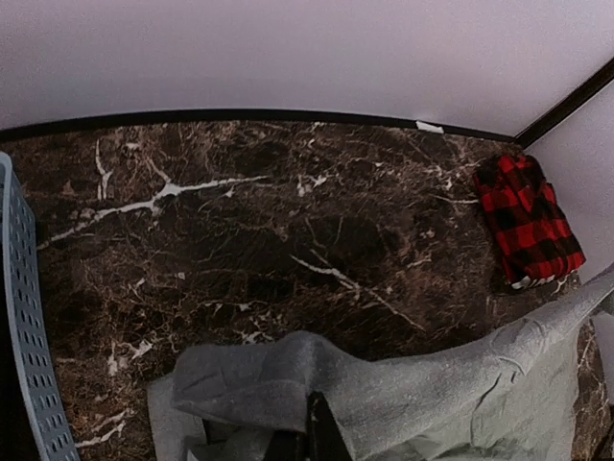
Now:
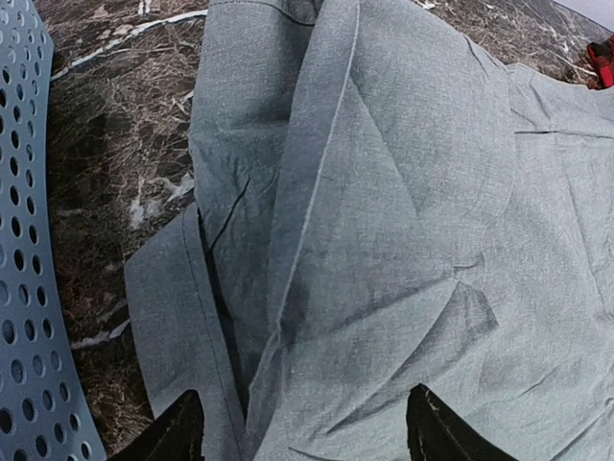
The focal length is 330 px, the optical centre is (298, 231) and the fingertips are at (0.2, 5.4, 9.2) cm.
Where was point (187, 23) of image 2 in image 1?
[135, 215]
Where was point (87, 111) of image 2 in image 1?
[69, 286]
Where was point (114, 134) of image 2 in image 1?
[91, 308]
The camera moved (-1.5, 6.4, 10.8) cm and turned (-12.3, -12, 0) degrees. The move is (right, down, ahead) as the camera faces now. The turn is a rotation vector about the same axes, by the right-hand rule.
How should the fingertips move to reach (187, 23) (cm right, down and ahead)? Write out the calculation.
In image 1: (135, 215)
Lens distortion: too large to triangulate
Depth by eye ≈ 18.3 cm
Right of the camera ≈ -7.5 cm
Down from the camera ≈ -14.0 cm
From the fingertips = (right, down, depth) − fingertips = (-7.5, -14.0, 18.3) − (0.2, 5.4, 9.2) = (-7.7, -19.4, 9.1) cm
Between the fingers? no
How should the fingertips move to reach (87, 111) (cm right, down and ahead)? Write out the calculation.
In image 1: (69, 286)
Lens distortion: too large to triangulate
Depth by eye ≈ 16.0 cm
Right of the camera ≈ -12.6 cm
Down from the camera ≈ -7.1 cm
From the fingertips = (right, down, depth) − fingertips = (-12.6, -7.1, 16.0) − (0.2, 5.4, 9.2) = (-12.8, -12.5, 6.8) cm
Between the fingers? no
